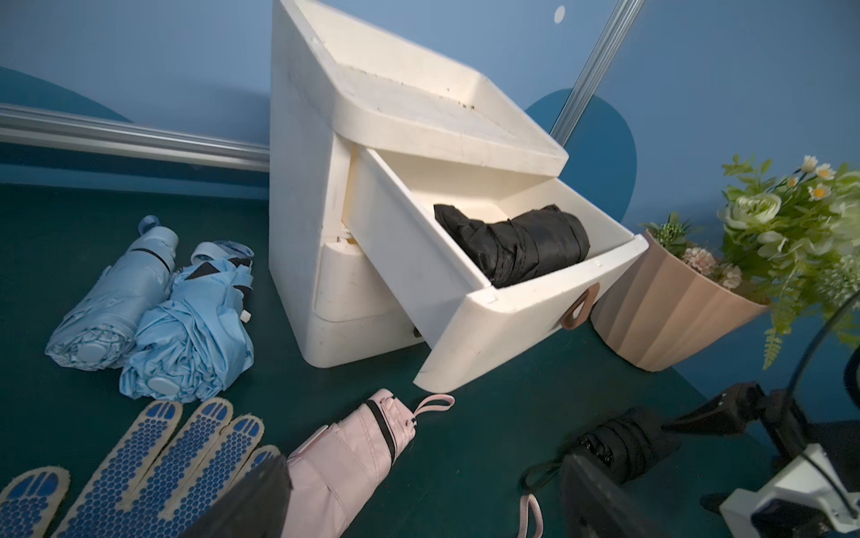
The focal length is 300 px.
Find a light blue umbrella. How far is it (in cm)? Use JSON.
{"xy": [91, 342], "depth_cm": 23.3}
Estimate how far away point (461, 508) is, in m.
0.277
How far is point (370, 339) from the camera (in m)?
0.333
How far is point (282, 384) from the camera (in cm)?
30.0
